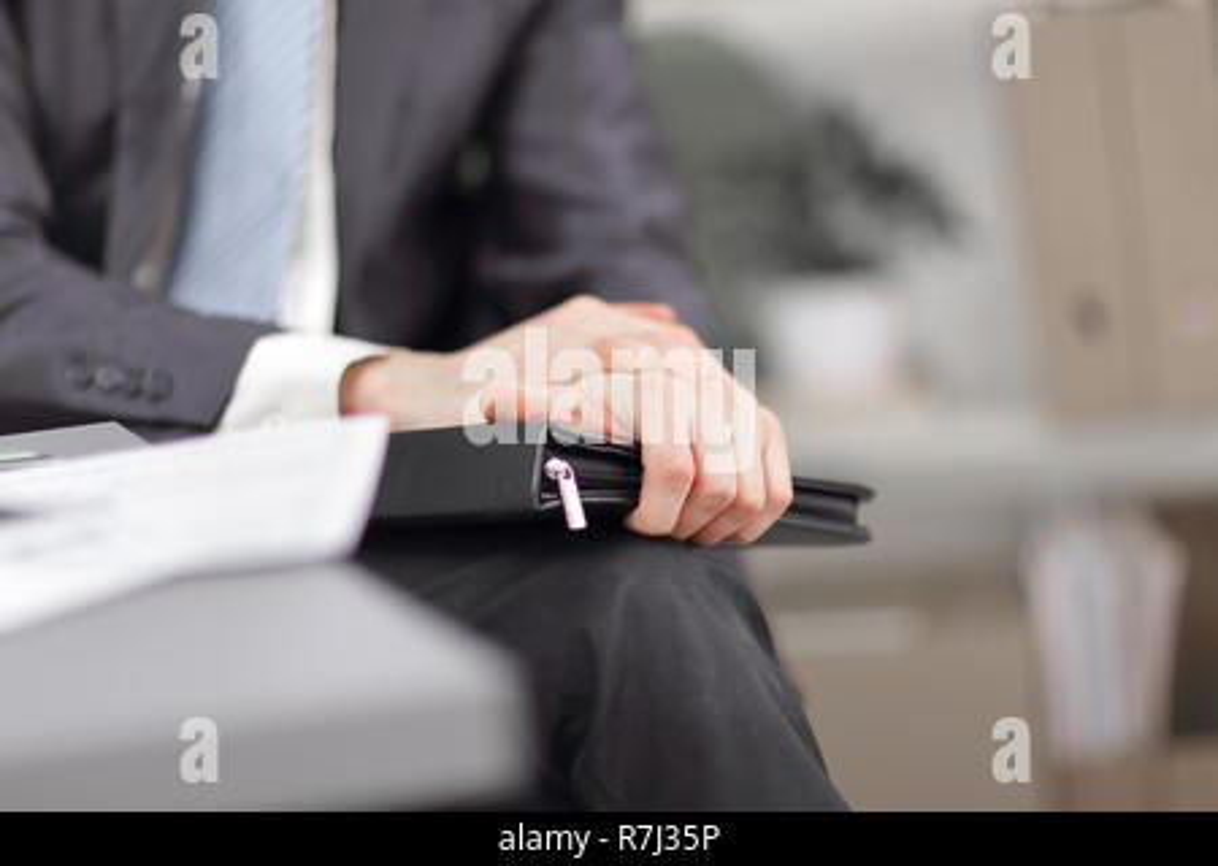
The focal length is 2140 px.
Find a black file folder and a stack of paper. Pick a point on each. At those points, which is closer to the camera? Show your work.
Black file folder: at (558, 485), depth ~ 97.5 cm
Stack of paper: at (1105, 629), depth ~ 255.3 cm
Depths: 97.5 < 255.3
Answer: black file folder
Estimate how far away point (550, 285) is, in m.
1.592
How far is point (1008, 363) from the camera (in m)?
3.226
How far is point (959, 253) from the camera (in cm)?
318.2
